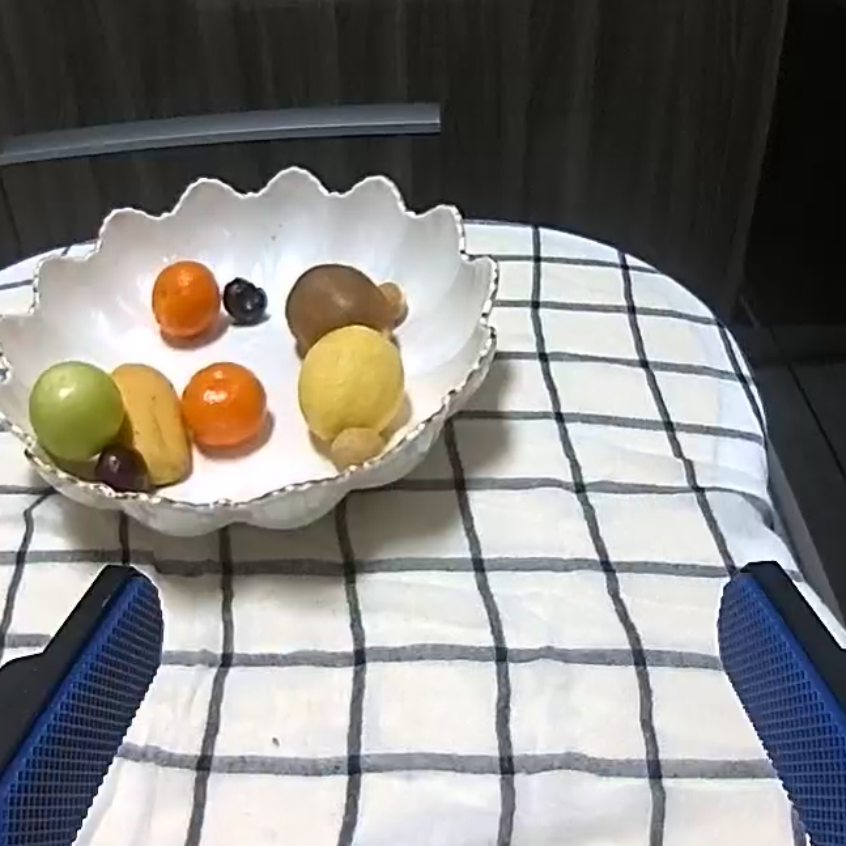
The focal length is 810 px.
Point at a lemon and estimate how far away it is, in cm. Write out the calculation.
Position in the image: (349, 385)
Endpoints: (298, 390), (401, 371)
Span in the image = √((401 − 298)² + (390 − 371)²) = 105 px
Physical span ≈ 5.3 cm
Distance from the camera = focal length × physical span / span in the image = 810 × 5.3 / 105 = 40.9 cm
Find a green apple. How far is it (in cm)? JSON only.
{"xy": [73, 408], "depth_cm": 35.8}
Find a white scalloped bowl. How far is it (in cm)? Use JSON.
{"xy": [88, 307], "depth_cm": 48.0}
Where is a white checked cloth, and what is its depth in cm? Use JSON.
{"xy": [443, 845], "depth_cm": 26.4}
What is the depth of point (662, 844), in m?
0.26
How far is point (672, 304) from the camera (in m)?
0.53
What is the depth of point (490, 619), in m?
0.35
